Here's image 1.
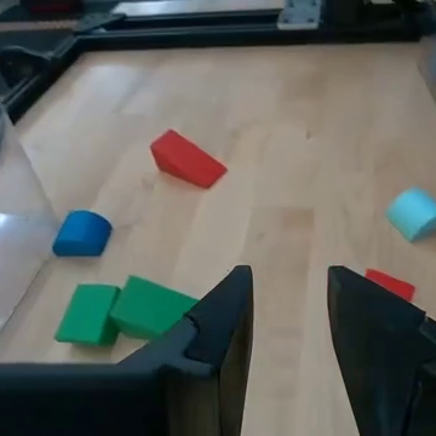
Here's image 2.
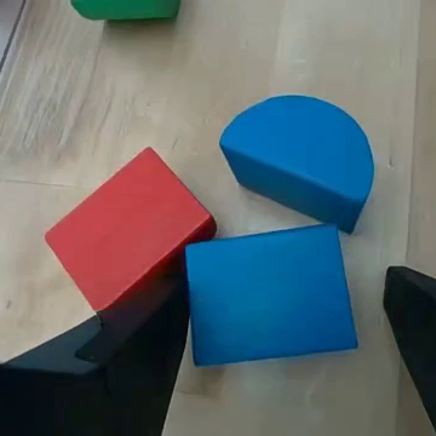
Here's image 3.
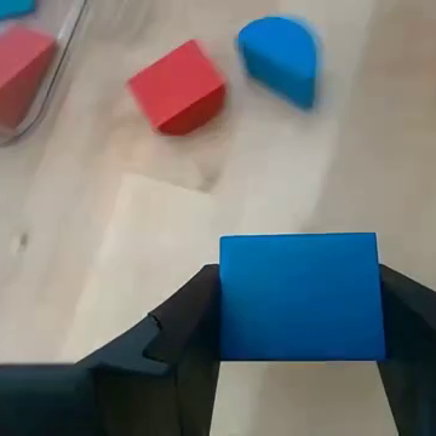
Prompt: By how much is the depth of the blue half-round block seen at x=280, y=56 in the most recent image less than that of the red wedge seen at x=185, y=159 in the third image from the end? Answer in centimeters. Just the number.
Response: 18.1

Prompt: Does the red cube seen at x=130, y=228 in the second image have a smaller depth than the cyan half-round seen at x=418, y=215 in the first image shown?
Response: Yes.

